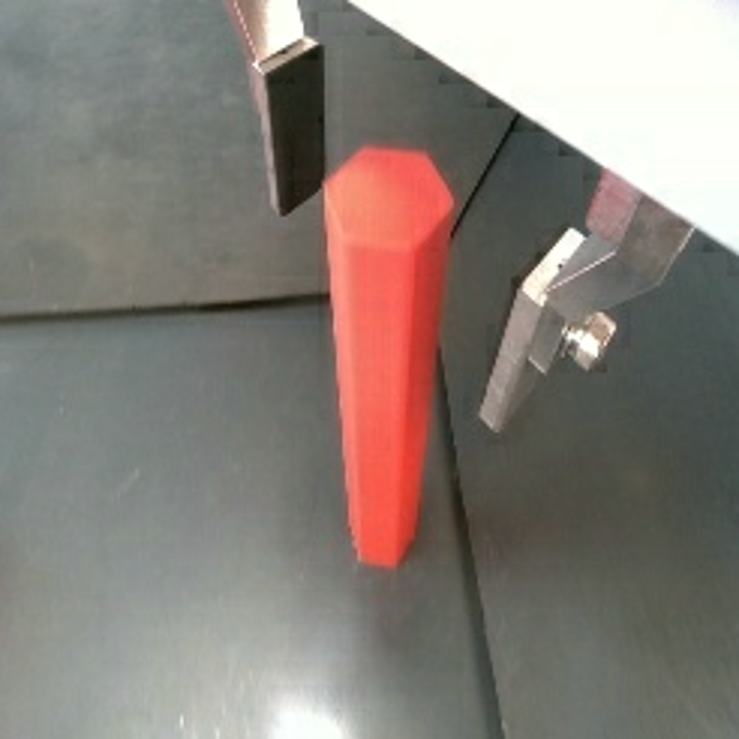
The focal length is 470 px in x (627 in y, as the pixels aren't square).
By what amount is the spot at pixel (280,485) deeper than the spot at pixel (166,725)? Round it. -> 2 inches
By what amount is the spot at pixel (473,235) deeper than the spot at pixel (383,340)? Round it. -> 6 inches
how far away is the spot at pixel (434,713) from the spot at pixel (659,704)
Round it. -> 3 inches
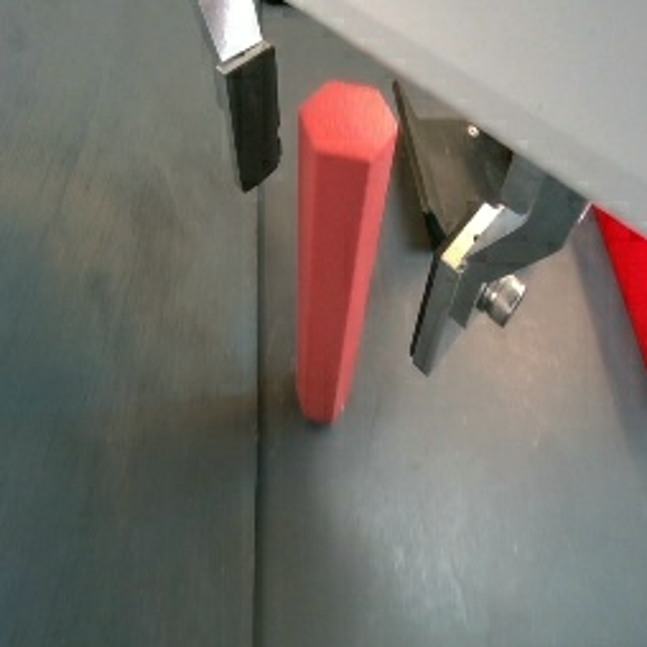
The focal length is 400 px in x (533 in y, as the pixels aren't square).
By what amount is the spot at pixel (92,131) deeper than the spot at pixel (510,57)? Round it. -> 6 inches
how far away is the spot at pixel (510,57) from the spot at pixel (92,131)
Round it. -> 9 inches
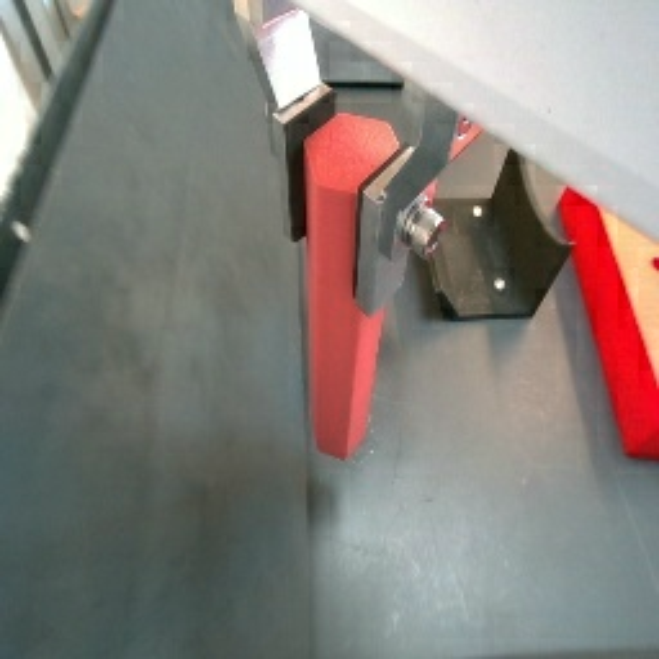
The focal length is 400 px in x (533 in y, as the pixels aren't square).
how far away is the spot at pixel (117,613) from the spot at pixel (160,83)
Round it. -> 11 inches
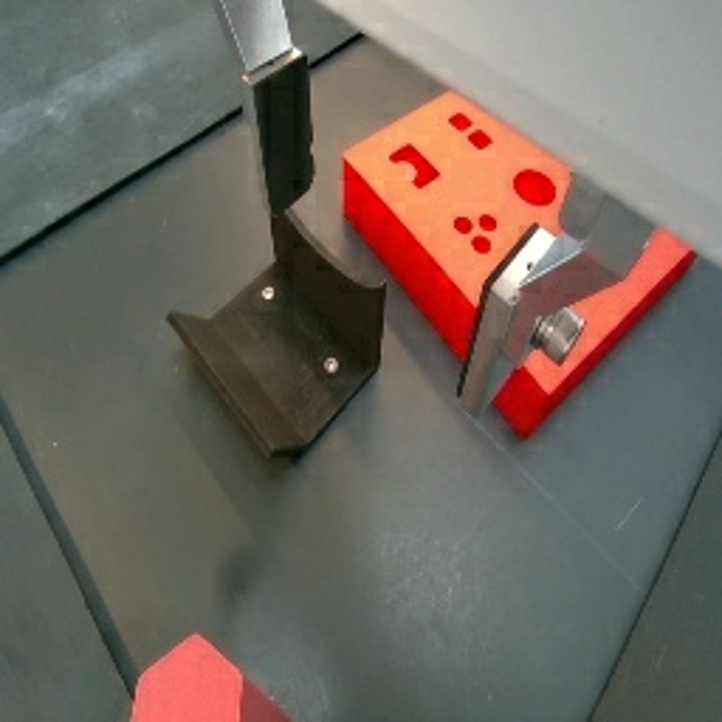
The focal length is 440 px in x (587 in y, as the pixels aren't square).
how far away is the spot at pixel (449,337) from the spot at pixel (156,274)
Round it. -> 10 inches
